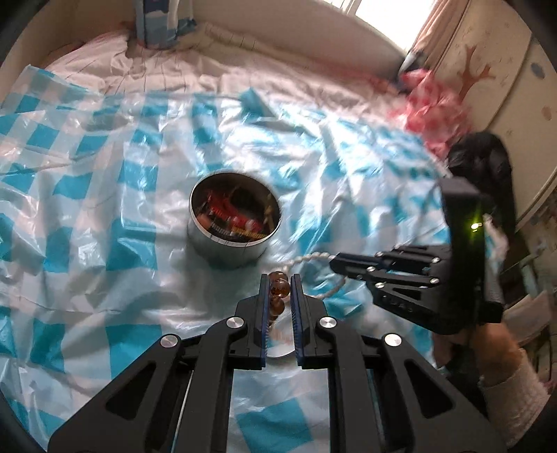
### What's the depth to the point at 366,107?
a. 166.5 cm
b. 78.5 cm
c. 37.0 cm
b

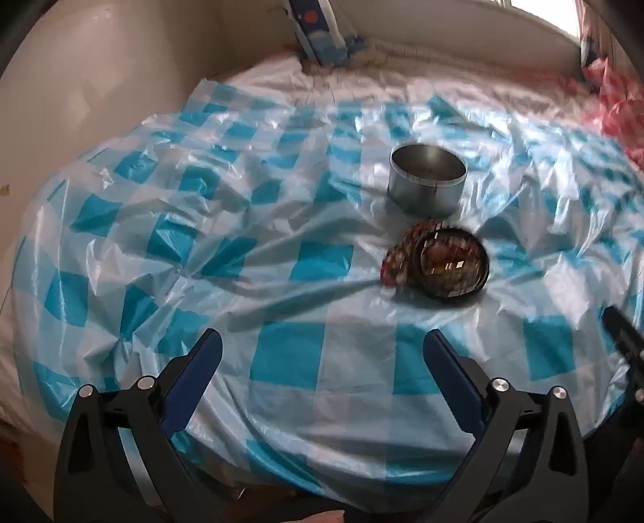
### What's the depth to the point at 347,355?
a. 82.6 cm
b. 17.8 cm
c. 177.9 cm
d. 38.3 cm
b

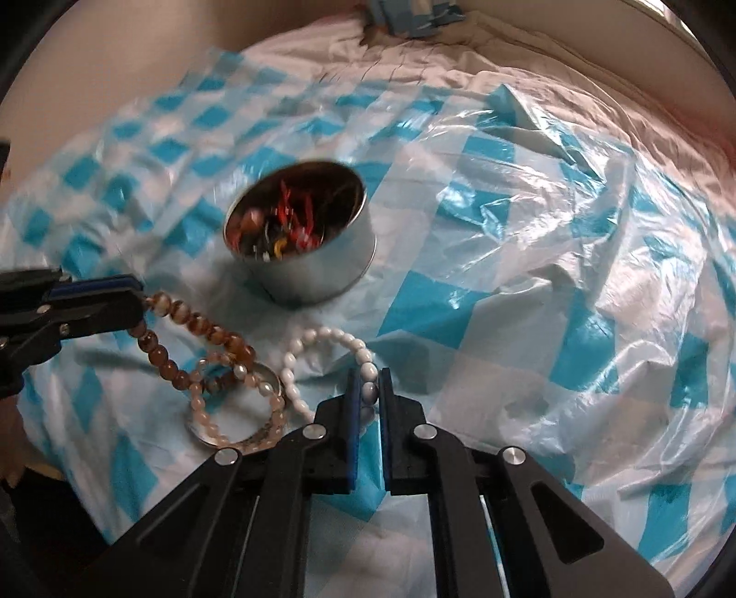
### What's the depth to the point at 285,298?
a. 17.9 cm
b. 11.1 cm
a

